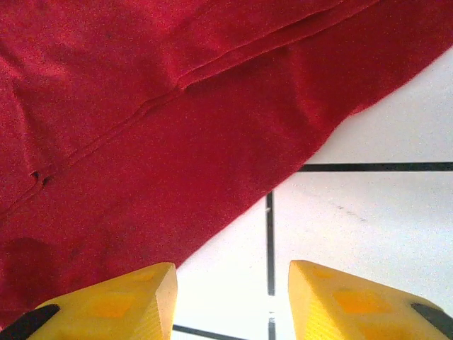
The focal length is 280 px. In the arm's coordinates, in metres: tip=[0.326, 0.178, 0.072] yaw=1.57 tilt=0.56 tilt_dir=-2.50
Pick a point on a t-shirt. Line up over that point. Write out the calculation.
T-shirt: at (141, 127)
Going straight down, the gripper lands at: (270, 234)
Gap right in the picture ≈ -0.077 m
Gap up in the picture ≈ 0.061 m
Picture right, in the arm's axes = (cos(yaw), sin(yaw)) = (cos(1.57), sin(1.57)) = (0.001, 1.000)
Picture up, in the arm's axes = (-sin(yaw), cos(yaw)) = (-1.000, 0.001)
Move = gap right * picture right + gap up * picture up = -0.077 * (0.001, 1.000) + 0.061 * (-1.000, 0.001) = (-0.061, -0.077) m
Target = tip + move = (0.326, 0.178) + (-0.061, -0.077) = (0.265, 0.101) m
Length of the move = sqrt((-0.061)^2 + (-0.077)^2) = 0.098 m
Lined up before the move (within 0.02 m)? 0.098 >= 0.02, so no
